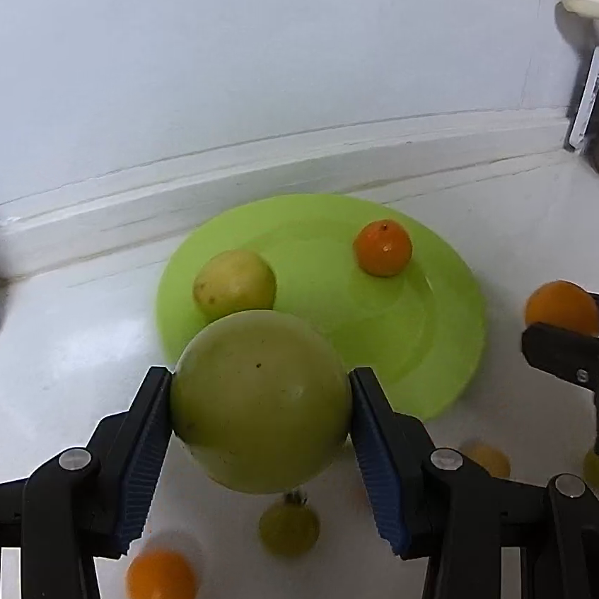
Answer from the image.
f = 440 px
The real width of the large green fruit located at (258, 387) is roughly 4.3 cm.
